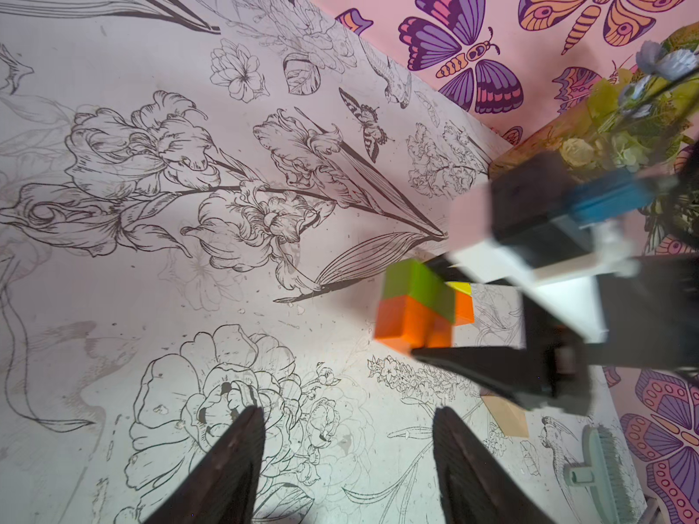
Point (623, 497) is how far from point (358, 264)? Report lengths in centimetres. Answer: It's about 58.7 centimetres.
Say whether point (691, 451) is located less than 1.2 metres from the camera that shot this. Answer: yep
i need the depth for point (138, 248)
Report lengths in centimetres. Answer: I'd estimate 19.0 centimetres.
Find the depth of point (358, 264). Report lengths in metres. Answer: 0.297 metres, roughly.
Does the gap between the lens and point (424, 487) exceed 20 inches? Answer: nope
